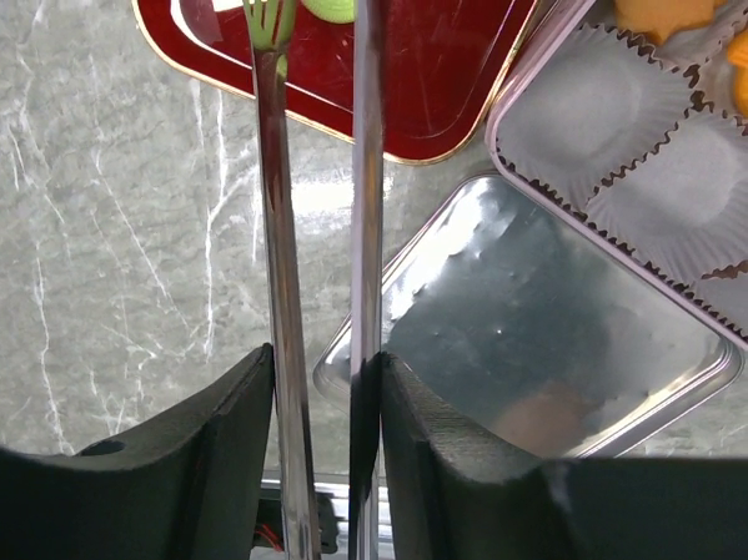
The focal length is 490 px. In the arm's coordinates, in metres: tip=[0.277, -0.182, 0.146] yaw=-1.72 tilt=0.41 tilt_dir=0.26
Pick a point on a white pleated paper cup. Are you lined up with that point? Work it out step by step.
White pleated paper cup: at (602, 102)
Going straight down, the gripper lands at: (382, 216)
Offset right in the picture ≈ 0.096 m
Offset up in the picture ≈ 0.063 m
Picture right, in the arm's axes = (cos(yaw), sin(yaw)) = (cos(-1.72), sin(-1.72)) = (-0.149, -0.989)
Picture up, in the arm's axes = (-sin(yaw), cos(yaw)) = (0.989, -0.149)
Move = offset right × picture right + offset up × picture up = 0.096 × (-0.149, -0.989) + 0.063 × (0.989, -0.149) = (0.048, -0.104) m
Target = tip + move = (0.277, -0.182) + (0.048, -0.104) = (0.325, -0.286) m
Distance to move = √(0.048² + (-0.104)²) = 0.115 m
Lined up (within 0.02 m)? 0.115 ≥ 0.02, so no
